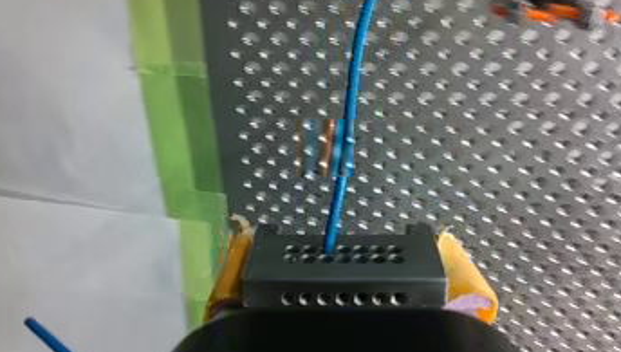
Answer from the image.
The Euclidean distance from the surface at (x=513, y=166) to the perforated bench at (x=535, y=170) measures 15 mm.
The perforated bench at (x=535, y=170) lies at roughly 368 mm from the camera.
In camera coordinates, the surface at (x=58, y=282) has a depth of 516 mm.
